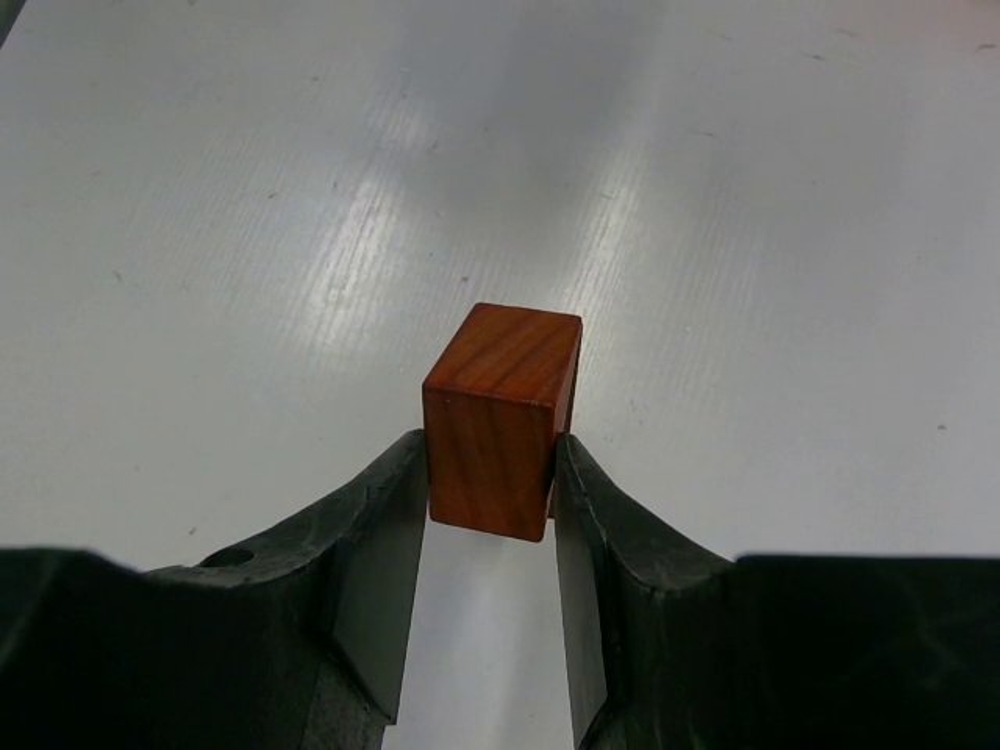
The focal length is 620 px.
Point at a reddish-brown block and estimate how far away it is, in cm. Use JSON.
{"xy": [497, 411], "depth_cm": 13.2}
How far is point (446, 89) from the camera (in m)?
0.34
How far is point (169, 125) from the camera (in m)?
0.33
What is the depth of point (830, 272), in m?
0.34
